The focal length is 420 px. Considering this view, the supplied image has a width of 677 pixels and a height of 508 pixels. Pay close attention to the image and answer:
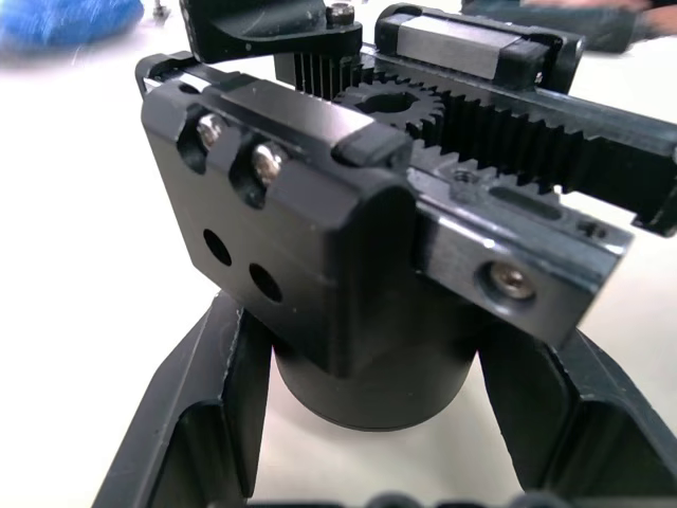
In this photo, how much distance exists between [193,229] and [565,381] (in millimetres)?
60

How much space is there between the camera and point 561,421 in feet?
0.199

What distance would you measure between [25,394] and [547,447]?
0.397 ft

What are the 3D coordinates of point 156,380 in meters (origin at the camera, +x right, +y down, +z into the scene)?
(-0.027, 0.019, 0.060)

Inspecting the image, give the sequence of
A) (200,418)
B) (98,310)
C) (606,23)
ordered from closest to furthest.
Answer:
(200,418)
(98,310)
(606,23)

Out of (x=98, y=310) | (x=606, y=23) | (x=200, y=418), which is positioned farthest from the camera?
(x=606, y=23)

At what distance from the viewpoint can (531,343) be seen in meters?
0.067

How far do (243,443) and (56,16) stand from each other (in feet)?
1.367

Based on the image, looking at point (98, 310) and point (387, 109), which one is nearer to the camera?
point (387, 109)

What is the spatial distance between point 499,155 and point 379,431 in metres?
0.063

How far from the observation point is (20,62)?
0.359 metres

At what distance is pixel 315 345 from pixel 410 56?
2.04 inches

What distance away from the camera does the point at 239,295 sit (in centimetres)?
6.5

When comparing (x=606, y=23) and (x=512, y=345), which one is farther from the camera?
(x=606, y=23)

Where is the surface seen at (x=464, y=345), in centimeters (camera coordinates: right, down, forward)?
(2.4, 1.8, 8.0)

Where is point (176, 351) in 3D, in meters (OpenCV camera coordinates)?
(-0.025, 0.015, 0.064)

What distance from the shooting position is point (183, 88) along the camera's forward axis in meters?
0.060

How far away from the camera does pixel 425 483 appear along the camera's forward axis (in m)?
0.089

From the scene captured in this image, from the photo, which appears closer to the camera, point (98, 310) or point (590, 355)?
point (590, 355)

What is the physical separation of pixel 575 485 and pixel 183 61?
0.290 feet

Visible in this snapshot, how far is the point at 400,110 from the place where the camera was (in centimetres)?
6.8

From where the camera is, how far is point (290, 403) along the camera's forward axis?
10.2 cm

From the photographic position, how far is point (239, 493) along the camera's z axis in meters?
0.066
